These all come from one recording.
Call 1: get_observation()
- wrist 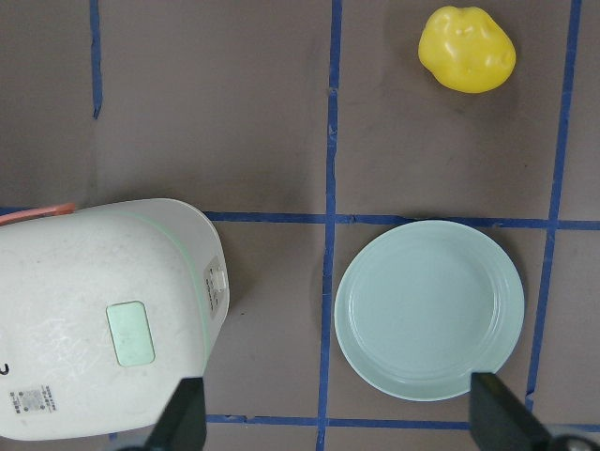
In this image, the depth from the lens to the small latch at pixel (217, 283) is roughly 40.0cm.
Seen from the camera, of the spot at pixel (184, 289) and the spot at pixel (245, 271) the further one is the spot at pixel (245, 271).
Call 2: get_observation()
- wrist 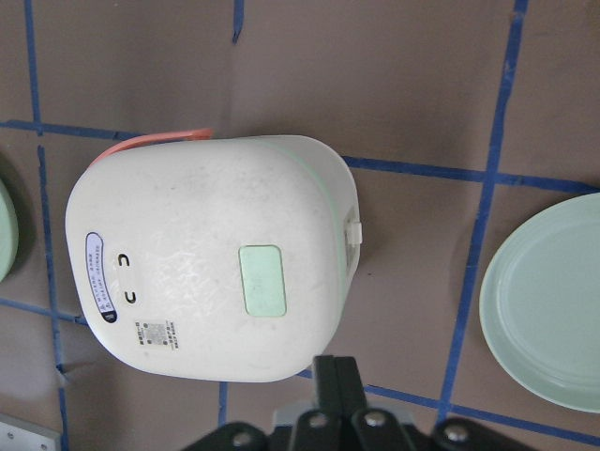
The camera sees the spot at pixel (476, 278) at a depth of 41.1cm.
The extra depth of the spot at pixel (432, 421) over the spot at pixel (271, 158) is 20.0cm.
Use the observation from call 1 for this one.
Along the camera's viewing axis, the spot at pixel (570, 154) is 45.9cm out.
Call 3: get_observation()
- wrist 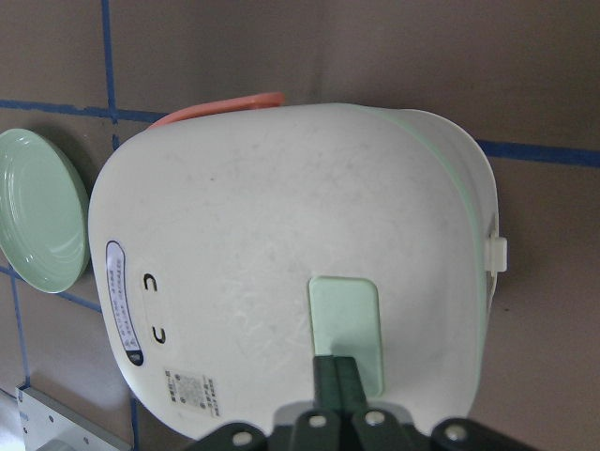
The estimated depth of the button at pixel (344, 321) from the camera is 15.4cm.
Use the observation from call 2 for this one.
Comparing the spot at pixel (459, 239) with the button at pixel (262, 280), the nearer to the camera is the button at pixel (262, 280).
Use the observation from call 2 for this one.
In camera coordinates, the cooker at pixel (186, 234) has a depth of 26.5cm.
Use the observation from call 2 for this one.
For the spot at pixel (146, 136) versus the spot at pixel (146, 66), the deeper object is the spot at pixel (146, 66).
